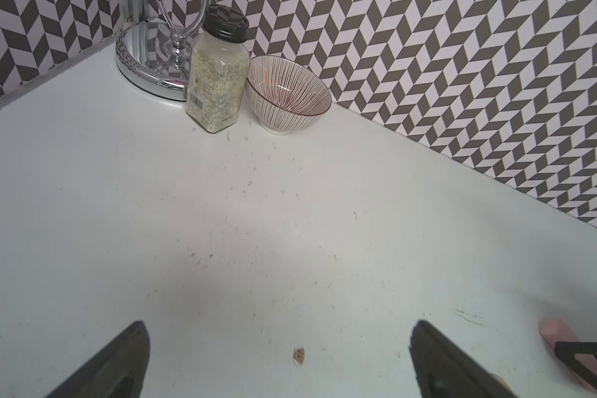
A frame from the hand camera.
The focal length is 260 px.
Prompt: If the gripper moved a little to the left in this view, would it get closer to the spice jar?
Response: Yes

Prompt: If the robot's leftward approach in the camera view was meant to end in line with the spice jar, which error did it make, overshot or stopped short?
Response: Stopped short

